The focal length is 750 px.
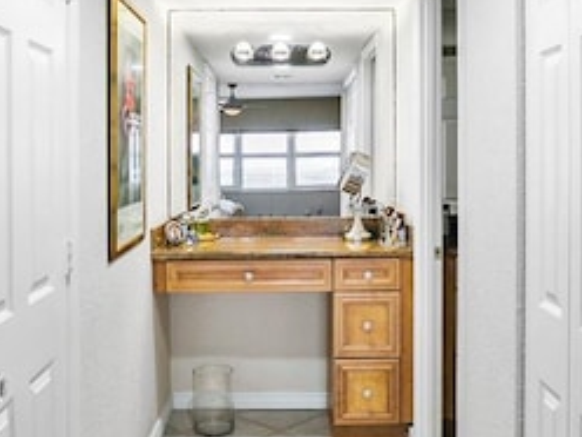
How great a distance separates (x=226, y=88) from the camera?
4373 mm

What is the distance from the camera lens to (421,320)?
3.48 m

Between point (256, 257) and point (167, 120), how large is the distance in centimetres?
85

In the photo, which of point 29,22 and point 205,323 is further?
point 205,323

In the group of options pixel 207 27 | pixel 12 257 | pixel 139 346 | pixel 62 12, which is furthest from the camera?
pixel 207 27

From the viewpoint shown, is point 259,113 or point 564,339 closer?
point 564,339

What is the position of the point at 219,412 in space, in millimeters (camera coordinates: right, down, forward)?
(-359, 957, 3809)

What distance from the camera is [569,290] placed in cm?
170

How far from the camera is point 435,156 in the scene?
3.29 meters

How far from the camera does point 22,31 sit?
1682mm

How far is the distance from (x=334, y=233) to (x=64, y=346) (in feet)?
8.02

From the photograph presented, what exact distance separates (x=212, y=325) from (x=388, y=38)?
183cm

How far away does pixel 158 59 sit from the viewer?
11.9ft

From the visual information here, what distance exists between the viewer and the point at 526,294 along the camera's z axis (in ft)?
6.58

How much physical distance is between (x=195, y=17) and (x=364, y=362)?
1990mm

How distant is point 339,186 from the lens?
171 inches

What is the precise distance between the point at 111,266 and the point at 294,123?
1863 mm

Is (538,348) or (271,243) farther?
(271,243)

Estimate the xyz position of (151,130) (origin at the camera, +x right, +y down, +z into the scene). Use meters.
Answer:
(-0.65, -0.42, 3.48)

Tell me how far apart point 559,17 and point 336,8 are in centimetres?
226

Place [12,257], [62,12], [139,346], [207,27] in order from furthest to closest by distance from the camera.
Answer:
1. [207,27]
2. [139,346]
3. [62,12]
4. [12,257]

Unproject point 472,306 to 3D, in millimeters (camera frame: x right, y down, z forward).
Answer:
(607, 289, 2537)

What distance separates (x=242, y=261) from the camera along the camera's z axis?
12.0ft
